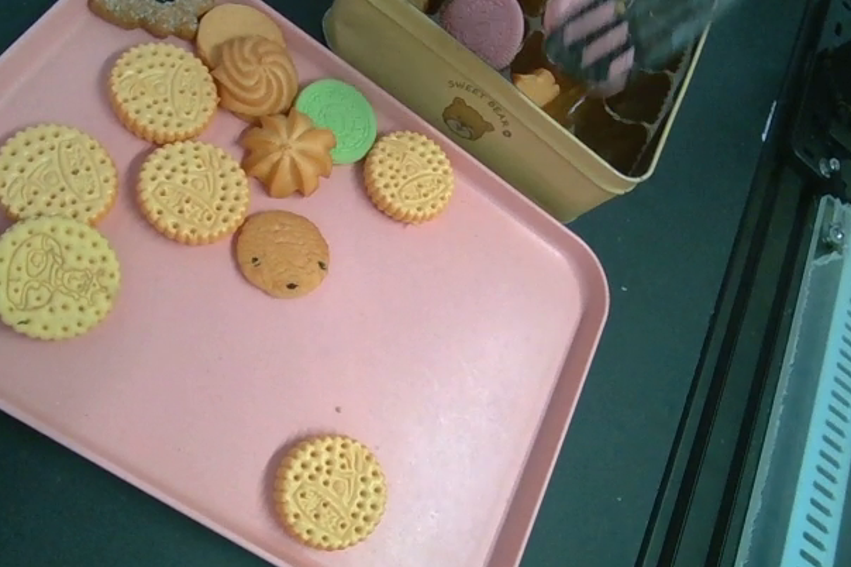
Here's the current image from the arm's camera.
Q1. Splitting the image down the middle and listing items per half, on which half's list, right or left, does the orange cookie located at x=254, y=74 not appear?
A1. right

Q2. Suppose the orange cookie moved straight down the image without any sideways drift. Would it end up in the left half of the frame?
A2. yes

